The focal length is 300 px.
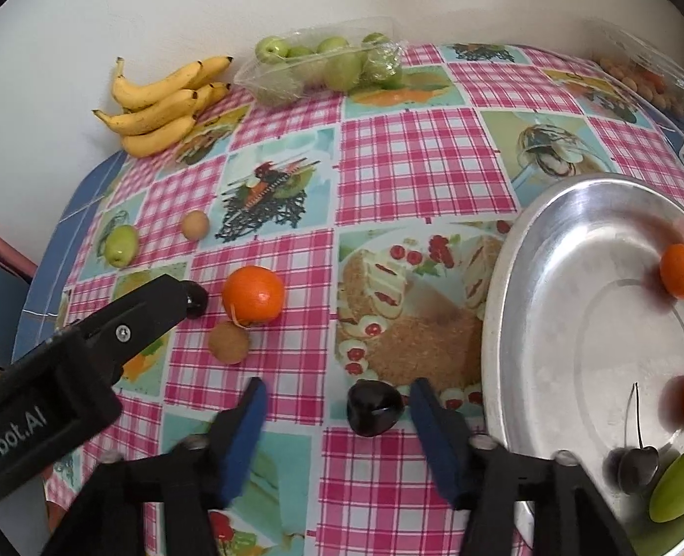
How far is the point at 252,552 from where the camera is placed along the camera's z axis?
0.11m

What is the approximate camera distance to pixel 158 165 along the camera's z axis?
337 millimetres

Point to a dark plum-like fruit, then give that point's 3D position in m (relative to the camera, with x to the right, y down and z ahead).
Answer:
[373,409], at (0.014, 0.056, 0.120)

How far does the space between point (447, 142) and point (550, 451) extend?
0.710 ft

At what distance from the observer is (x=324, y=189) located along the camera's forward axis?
0.713ft

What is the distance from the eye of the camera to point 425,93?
9.63 inches

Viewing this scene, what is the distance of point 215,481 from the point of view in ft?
0.19

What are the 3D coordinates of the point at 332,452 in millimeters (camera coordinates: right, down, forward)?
(-4, 87, 134)

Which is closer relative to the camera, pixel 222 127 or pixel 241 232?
pixel 241 232

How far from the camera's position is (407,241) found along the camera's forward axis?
177 millimetres

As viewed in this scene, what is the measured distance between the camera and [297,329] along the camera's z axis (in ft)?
0.56

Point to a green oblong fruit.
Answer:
(682, 483)

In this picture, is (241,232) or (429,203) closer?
(429,203)

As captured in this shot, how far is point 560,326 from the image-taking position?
0.13 m

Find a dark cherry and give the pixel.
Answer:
[635, 468]

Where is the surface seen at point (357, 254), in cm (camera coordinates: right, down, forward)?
(0.9, -1.4, 18.2)

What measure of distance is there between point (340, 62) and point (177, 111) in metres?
0.23

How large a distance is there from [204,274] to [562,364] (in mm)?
242

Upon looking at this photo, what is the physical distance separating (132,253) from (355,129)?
240 millimetres

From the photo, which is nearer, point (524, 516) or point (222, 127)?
point (524, 516)

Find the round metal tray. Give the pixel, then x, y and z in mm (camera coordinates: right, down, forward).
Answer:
[584,313], at (135, 16, 127)
